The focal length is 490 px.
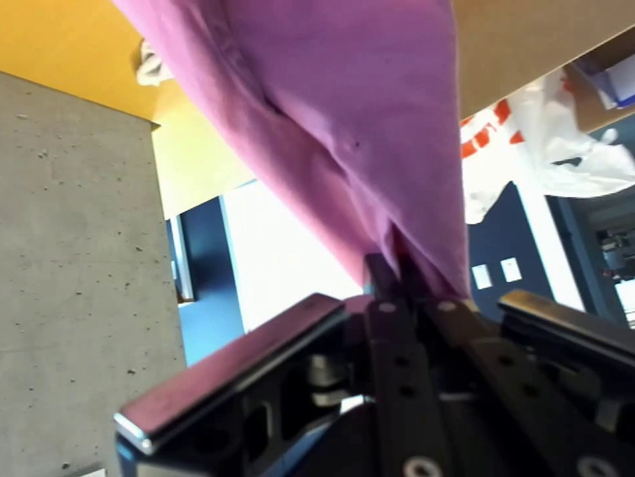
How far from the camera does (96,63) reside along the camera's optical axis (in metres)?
0.806

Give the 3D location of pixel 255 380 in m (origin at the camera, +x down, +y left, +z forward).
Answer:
(0.029, 0.013, 0.101)

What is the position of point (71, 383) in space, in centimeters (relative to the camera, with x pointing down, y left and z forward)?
(21.4, 36.4, 71.3)

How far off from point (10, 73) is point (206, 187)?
48.1cm

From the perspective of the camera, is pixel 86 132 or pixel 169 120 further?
pixel 169 120

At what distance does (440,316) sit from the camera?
0.127 m

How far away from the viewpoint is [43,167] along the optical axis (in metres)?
0.782

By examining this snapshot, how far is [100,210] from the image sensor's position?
851mm

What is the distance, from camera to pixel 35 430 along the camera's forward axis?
653 millimetres

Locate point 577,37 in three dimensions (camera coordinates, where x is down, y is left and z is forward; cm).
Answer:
(-24.1, -31.1, 58.8)

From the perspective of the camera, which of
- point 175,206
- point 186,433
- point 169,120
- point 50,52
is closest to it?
point 186,433

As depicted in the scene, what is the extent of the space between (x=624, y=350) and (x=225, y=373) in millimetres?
86

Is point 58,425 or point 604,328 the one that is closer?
point 604,328

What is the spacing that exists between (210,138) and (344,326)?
0.989m

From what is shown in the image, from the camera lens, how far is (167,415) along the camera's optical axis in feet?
0.288

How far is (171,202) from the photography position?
4.052 ft

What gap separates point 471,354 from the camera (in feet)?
0.337

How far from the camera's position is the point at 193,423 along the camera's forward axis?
0.291 ft

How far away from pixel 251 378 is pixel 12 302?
2.359ft

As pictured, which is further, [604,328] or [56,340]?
[56,340]

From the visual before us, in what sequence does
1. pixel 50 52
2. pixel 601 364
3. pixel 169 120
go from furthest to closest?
pixel 169 120 → pixel 50 52 → pixel 601 364

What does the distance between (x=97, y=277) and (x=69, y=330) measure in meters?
0.103

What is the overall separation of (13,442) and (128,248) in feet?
1.167
